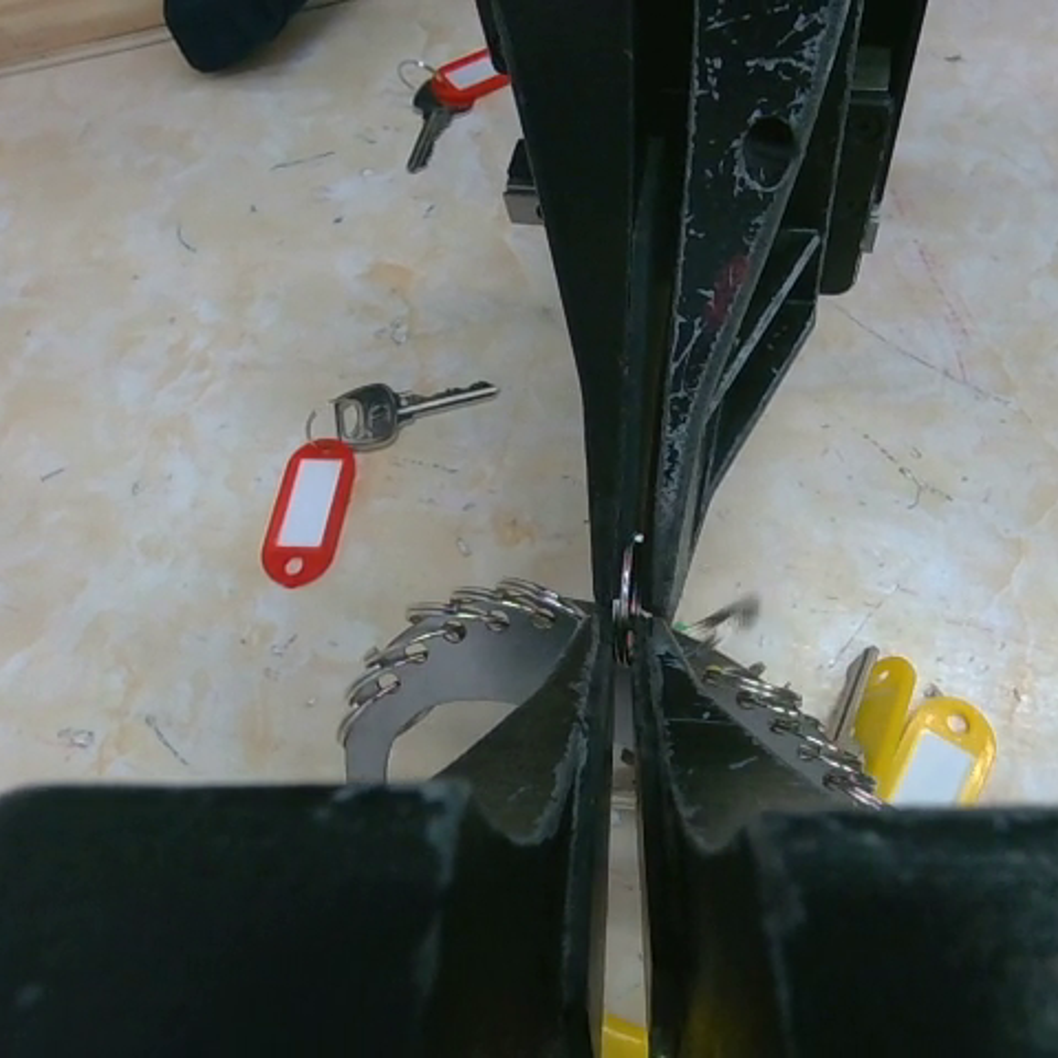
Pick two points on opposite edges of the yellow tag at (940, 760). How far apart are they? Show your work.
Physical span ≈ 2.2 cm
Edge pixels: (902, 737), (983, 786)
Apparent span = √((983 - 902)² + (786 - 737)²) = 95 px
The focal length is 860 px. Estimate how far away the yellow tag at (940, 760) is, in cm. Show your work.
Depth = focal length × physical span / apparent span = 860 × 2.2 / 95 = 19.9 cm
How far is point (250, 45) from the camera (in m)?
0.35
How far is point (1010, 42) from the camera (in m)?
0.34
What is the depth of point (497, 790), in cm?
7.9
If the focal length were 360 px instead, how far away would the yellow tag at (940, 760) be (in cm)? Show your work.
Depth = focal length × physical span / apparent span = 360 × 2.2 / 95 = 8.3 cm
